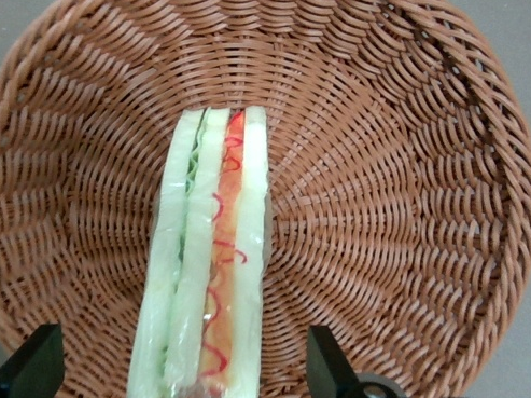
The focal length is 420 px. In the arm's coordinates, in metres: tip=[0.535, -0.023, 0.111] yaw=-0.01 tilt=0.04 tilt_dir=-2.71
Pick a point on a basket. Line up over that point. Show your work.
Basket: pixel (66, 150)
Going straight down, the gripper lands at: (188, 331)
Offset right in the picture ≈ -0.082 m
Offset up in the picture ≈ 0.065 m
Picture right, in the arm's axes = (cos(yaw), sin(yaw)) = (cos(-0.01), sin(-0.01)) = (1.000, -0.010)
Picture up, in the arm's axes = (-sin(yaw), cos(yaw)) = (0.010, 1.000)
Move = offset right × picture right + offset up × picture up = -0.082 × (1.000, -0.010) + 0.065 × (0.010, 1.000) = (-0.081, 0.066) m
Goal = tip + move = (0.535, -0.023) + (-0.081, 0.066) = (0.454, 0.043) m
Distance to move = √((-0.081)² + 0.066²) = 0.104 m
Lined up before moving (within 0.02 m)? 0.104 ≥ 0.02, so no
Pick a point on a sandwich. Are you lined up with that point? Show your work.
Sandwich: pixel (207, 258)
Going straight down, the gripper lands at: (188, 331)
Offset right in the picture ≈ 0.007 m
Offset up in the picture ≈ 0.023 m
Picture right, in the arm's axes = (cos(yaw), sin(yaw)) = (cos(-0.01), sin(-0.01)) = (1.000, -0.010)
Picture up, in the arm's axes = (-sin(yaw), cos(yaw)) = (0.010, 1.000)
Move = offset right × picture right + offset up × picture up = 0.007 × (1.000, -0.010) + 0.023 × (0.010, 1.000) = (0.007, 0.023) m
Goal = tip + move = (0.535, -0.023) + (0.007, 0.023) = (0.542, 0.000) m
Distance to move = √(0.007² + 0.023²) = 0.024 m
Lined up (within 0.02 m)? 0.024 ≥ 0.02, so no
